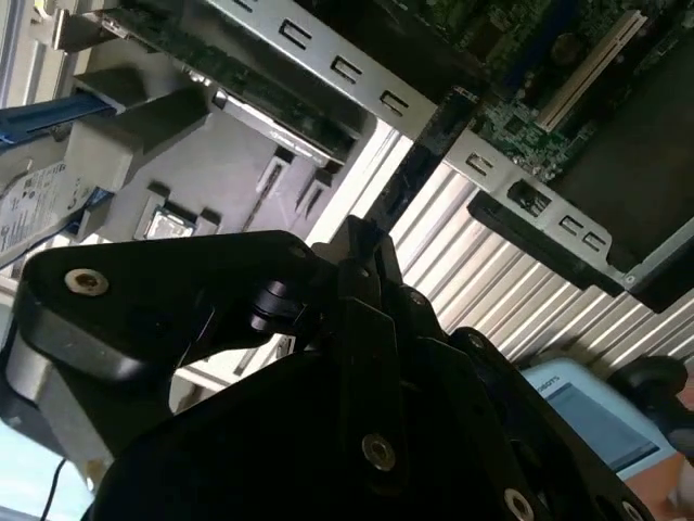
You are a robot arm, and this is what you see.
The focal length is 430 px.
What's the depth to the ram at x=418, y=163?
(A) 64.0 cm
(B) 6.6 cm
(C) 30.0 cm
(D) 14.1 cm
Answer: D
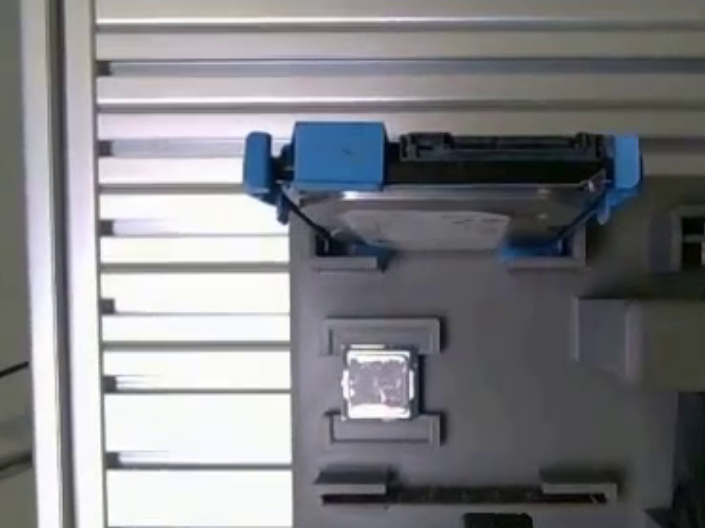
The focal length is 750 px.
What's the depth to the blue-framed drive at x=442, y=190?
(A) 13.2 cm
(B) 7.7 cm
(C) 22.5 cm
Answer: C
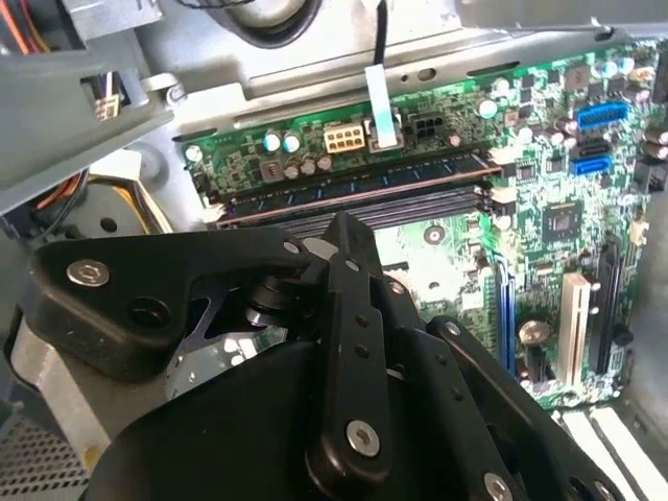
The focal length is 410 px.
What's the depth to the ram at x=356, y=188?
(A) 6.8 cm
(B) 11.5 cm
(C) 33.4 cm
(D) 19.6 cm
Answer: D
